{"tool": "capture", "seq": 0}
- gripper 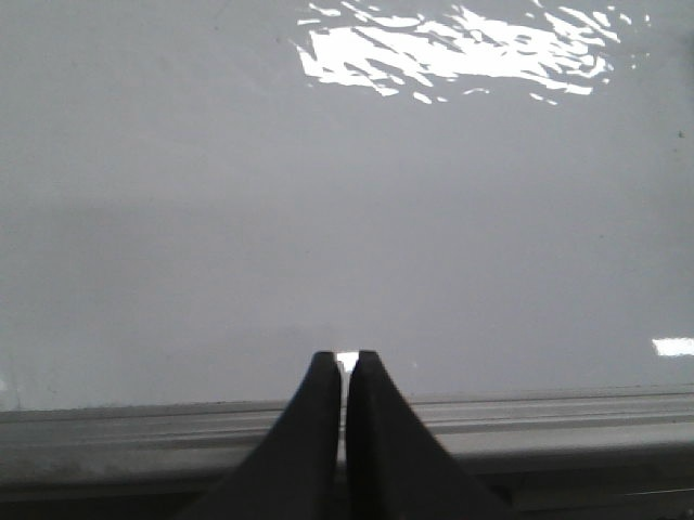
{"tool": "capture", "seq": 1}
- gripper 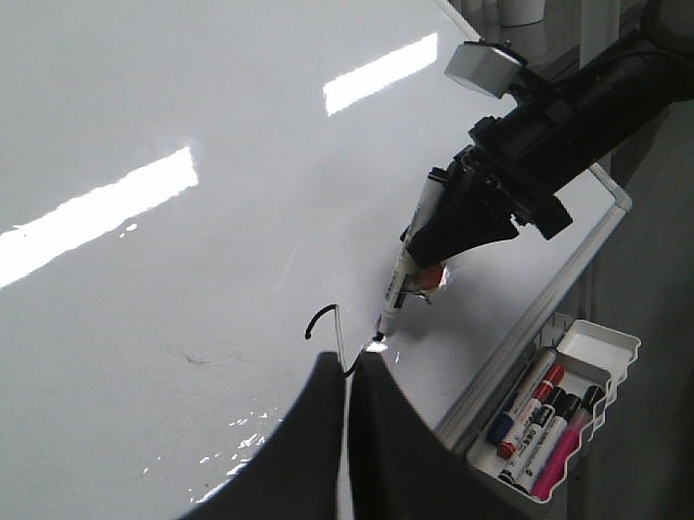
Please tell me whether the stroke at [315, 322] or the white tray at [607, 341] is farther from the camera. The white tray.
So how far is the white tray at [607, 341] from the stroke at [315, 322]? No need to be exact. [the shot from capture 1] 493mm.
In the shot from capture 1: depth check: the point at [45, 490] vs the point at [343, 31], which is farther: The point at [343, 31].
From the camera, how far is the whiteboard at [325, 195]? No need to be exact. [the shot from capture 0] 168mm.
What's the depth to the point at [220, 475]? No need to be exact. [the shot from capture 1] 313mm.
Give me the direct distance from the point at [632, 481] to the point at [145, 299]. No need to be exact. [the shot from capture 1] 1253mm.
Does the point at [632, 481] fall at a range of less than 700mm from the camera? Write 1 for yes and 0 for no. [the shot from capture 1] 0
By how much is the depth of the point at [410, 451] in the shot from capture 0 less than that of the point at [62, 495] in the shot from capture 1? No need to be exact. 198mm.
